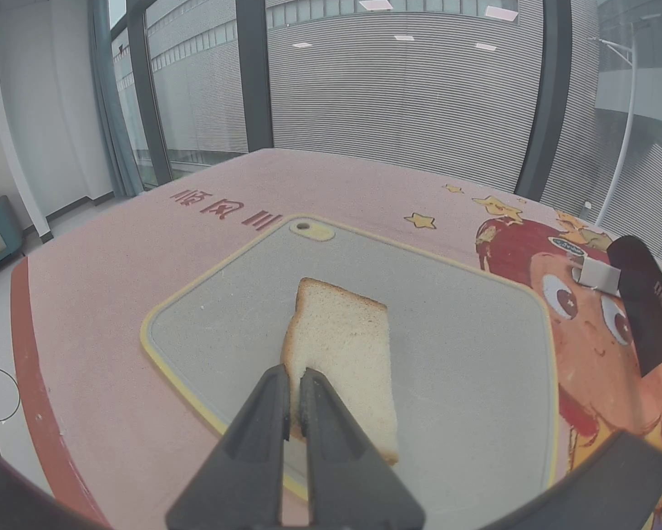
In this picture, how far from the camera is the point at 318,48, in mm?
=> Approximately 947 mm
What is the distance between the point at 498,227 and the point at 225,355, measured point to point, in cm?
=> Approximately 33.3 cm
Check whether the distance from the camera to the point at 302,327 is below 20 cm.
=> Yes
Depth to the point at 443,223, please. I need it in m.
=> Approximately 0.273 m
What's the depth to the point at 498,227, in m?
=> Approximately 0.278 m
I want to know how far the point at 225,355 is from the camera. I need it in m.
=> Approximately 0.126 m
